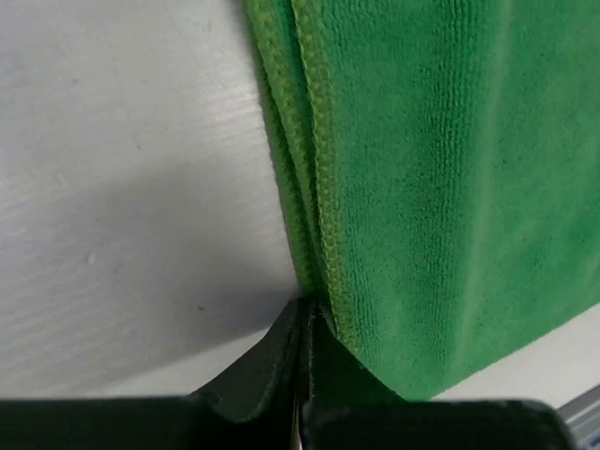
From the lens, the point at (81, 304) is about 12cm away.
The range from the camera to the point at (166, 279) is 13cm.
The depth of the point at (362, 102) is 11cm.
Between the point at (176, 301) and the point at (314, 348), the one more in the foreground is the point at (314, 348).
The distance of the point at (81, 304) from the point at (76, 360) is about 2cm.
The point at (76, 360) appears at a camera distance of 13cm.
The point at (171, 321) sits 13cm from the camera.
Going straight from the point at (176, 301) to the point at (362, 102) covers 8cm.
